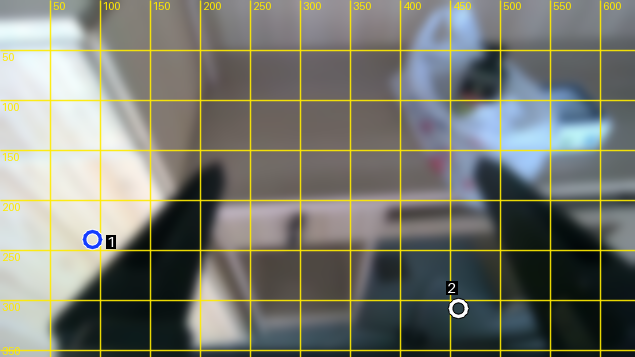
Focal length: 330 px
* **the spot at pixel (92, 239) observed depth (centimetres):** 51.4
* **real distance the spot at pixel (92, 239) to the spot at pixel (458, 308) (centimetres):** 103.4
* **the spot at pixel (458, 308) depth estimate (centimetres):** 106.2
